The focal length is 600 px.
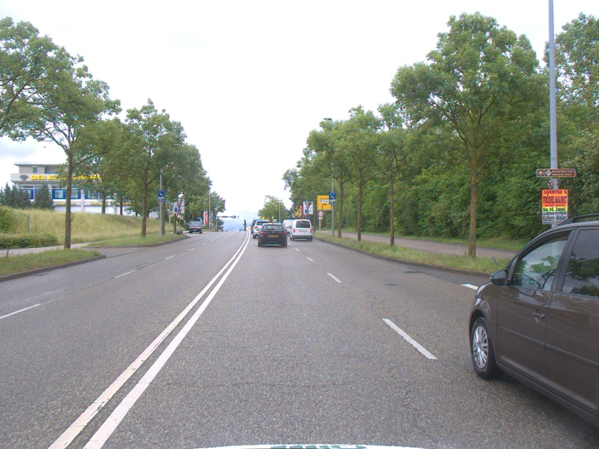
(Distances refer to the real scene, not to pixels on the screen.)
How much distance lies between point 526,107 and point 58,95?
1479 centimetres

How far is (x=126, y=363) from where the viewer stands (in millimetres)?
6560

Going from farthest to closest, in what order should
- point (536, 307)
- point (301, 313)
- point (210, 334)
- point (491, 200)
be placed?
point (491, 200) > point (301, 313) > point (210, 334) > point (536, 307)

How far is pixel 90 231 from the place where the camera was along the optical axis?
5493 centimetres

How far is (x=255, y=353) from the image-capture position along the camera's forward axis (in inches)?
283

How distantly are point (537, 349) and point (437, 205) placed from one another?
39768mm

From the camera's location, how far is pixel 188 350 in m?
7.28

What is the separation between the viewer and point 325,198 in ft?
206

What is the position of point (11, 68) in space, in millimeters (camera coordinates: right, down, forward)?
(-8606, -4439, 17878)

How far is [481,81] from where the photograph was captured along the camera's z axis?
59.2 feet

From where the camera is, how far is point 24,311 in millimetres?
11085

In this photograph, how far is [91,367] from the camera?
644cm

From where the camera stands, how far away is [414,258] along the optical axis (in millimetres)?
23858

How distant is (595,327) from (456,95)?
17.2 meters

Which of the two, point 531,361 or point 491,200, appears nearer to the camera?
point 531,361

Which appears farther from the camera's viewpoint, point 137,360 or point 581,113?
point 581,113

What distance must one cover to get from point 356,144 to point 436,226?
17087mm

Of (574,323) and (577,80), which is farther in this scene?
(577,80)

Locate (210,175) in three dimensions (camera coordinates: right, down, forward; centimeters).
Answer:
(-972, -510, 6610)

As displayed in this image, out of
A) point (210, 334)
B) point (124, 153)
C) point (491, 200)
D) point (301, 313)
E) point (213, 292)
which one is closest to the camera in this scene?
point (210, 334)

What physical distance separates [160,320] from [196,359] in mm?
2832

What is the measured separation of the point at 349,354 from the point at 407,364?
2.47 feet

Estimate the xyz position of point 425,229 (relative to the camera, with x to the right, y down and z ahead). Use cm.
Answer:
(1025, 43, 4942)
